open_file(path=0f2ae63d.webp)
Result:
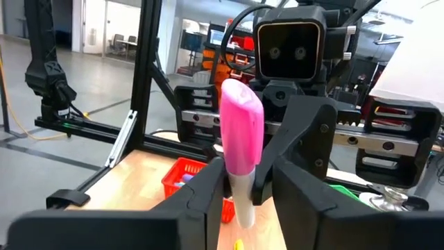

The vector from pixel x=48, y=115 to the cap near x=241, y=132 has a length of 2 ft.
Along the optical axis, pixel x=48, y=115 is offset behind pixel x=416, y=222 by 2 ft.
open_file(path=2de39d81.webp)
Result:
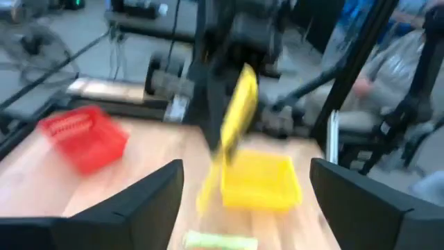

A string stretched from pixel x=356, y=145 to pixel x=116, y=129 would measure 2 ft.
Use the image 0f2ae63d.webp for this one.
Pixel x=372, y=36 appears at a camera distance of 13 ft.
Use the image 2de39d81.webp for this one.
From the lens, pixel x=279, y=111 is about 1 ft away.
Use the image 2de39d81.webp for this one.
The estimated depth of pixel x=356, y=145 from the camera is 2 ft.
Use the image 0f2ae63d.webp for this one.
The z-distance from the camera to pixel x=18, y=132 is 7 ft.
